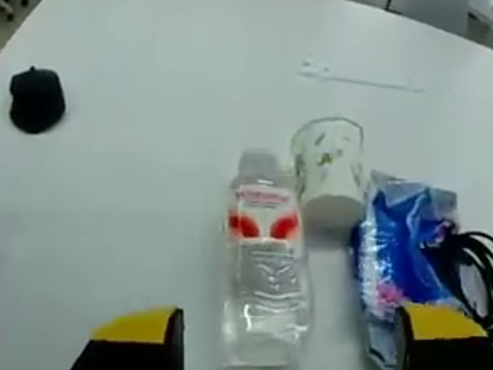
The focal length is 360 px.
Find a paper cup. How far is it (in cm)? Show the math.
Location: (328, 146)
Endpoints: (325, 119), (334, 228)
Size in pixels = √((334 − 325)² + (228 − 119)²) = 109 px
Actual size ≈ 9.7 cm
Distance = focal length × actual size ÷ size in pixels = 360 × 9.7 ÷ 109 = 32.0 cm
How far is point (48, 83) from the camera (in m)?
0.298
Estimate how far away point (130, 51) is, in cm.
45.2
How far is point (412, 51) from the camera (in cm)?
86.6
